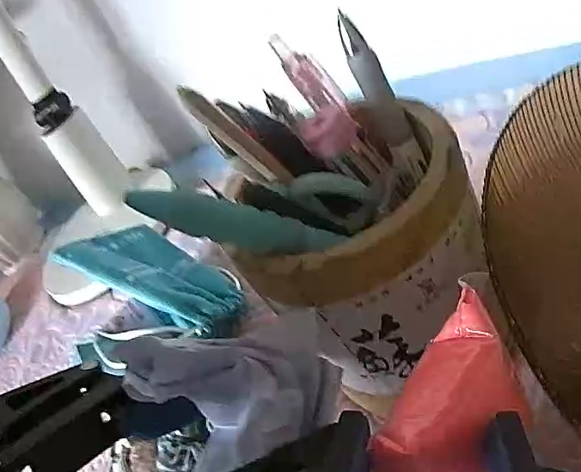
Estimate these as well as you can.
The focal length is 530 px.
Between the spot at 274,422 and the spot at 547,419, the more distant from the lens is the spot at 547,419.
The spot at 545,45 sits 15.6 in from the camera.
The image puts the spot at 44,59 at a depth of 19.0 in.
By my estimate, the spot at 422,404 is 4.4 in from the camera.
